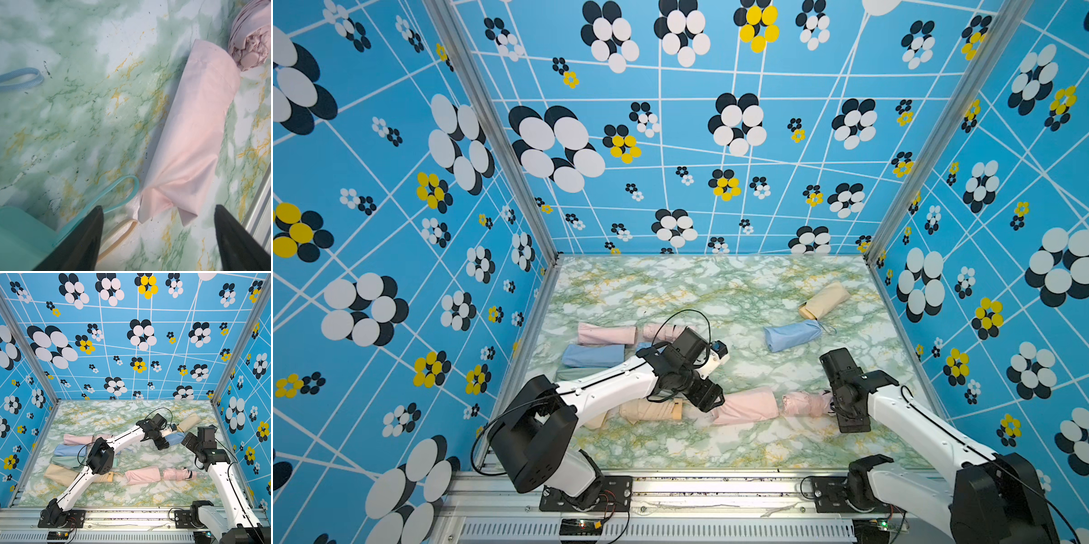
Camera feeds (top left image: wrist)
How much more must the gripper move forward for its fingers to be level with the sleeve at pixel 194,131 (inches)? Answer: 2.5in.
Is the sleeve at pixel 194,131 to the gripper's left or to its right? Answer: Right.
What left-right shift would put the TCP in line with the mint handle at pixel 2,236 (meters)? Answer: Left: 0.095m.
